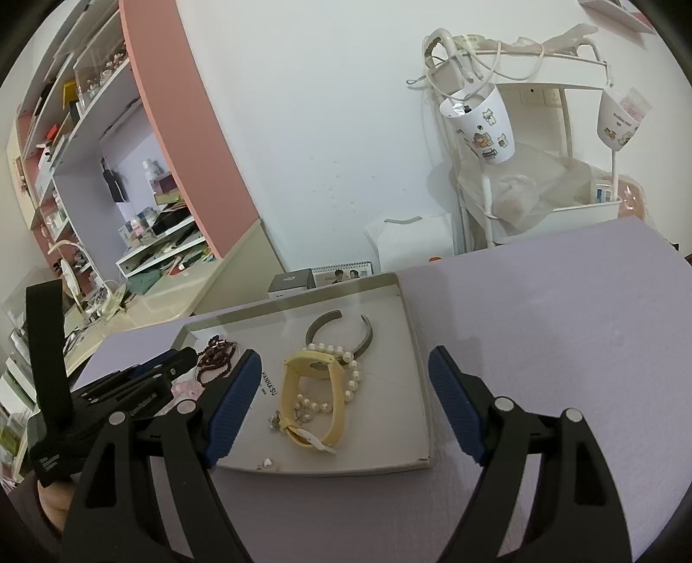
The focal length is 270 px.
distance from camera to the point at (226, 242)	61 cm
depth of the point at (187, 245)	61 cm
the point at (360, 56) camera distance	48 cm
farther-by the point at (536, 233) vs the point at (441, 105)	8 cm
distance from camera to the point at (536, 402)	14 cm
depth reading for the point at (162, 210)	59 cm
